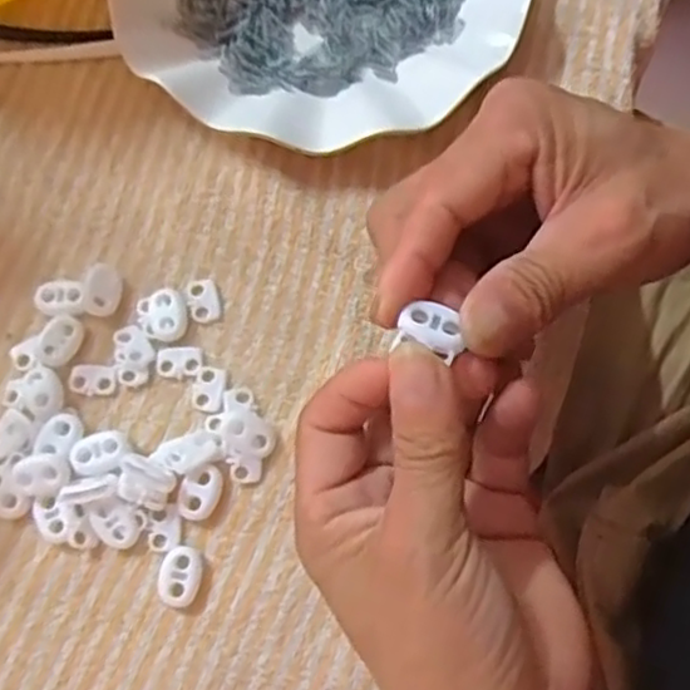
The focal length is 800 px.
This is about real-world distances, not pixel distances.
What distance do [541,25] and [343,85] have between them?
9.8 centimetres

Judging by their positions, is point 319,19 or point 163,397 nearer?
point 163,397

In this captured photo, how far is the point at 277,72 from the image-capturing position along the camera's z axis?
37.0 cm

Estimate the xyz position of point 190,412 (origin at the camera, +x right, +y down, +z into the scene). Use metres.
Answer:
(-0.062, 0.028, 0.330)

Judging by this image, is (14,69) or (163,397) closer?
(163,397)

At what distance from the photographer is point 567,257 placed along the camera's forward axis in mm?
241

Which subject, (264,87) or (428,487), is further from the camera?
(264,87)

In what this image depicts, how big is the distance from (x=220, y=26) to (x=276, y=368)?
15.9 cm

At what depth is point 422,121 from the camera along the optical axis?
345 millimetres

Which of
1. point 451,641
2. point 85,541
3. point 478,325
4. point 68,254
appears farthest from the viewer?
point 68,254

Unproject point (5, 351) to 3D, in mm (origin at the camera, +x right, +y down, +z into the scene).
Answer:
(-139, 4, 343)

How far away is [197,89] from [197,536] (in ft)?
0.614

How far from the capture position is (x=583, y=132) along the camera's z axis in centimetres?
24.7

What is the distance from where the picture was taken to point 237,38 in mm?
371

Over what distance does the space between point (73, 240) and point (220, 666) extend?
0.617 feet

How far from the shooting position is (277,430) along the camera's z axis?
1.070 feet

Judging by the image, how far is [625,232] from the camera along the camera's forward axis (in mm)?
239

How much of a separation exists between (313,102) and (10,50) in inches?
5.59

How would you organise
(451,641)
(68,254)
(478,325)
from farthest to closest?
(68,254), (478,325), (451,641)

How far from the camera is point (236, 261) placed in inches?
13.84

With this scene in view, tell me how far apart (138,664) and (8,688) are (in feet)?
0.161

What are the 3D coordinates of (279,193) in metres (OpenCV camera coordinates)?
(-0.028, -0.065, 0.355)

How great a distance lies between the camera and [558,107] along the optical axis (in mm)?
251
